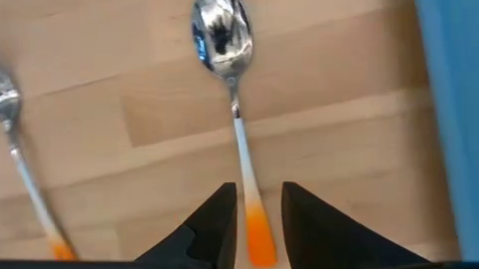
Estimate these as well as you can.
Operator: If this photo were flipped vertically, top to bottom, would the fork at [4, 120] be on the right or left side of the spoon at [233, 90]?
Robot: left
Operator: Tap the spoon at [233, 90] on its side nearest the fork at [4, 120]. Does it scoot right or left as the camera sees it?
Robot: right
